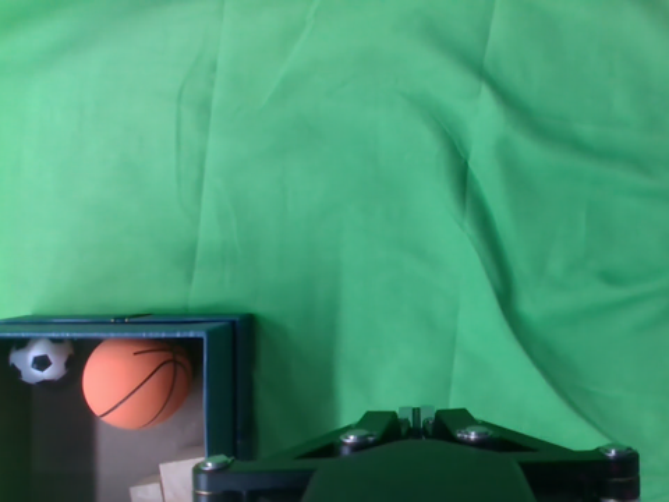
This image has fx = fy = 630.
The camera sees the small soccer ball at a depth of 376 mm.
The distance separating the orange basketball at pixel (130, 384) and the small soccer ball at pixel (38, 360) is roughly 71 mm.
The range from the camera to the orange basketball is 352 mm.
